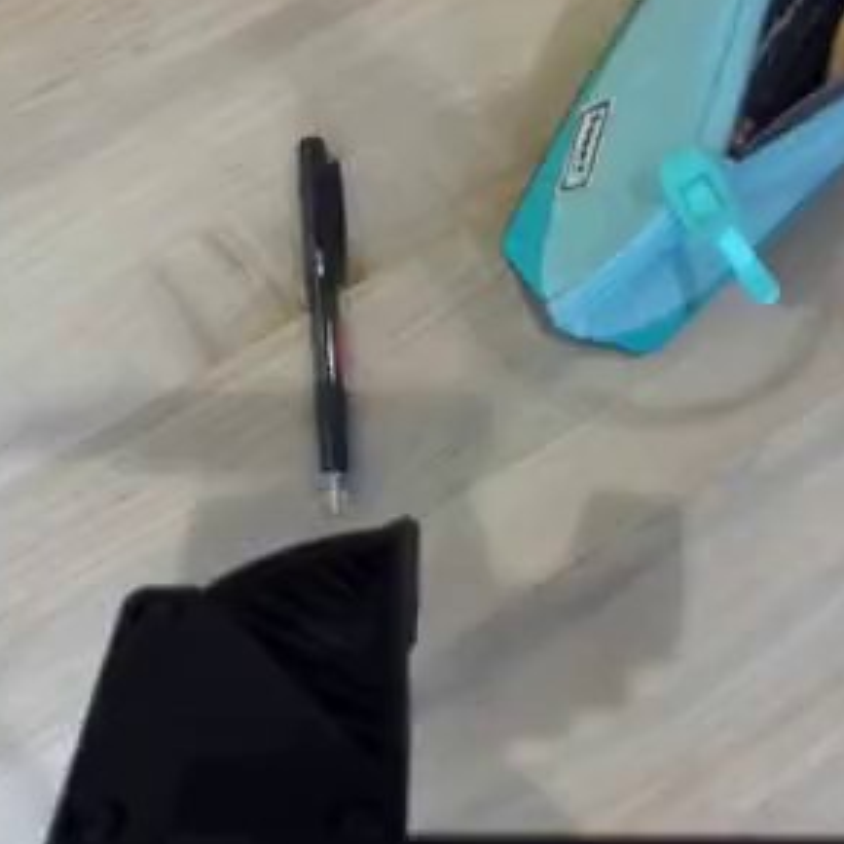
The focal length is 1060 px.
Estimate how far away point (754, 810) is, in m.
0.434
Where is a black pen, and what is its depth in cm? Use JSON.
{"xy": [322, 179], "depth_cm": 40.3}
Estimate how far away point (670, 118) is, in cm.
33.9
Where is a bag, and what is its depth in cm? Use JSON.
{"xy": [646, 217], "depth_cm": 34.1}
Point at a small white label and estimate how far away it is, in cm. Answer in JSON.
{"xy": [582, 162], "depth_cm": 38.0}
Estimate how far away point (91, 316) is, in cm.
39.8
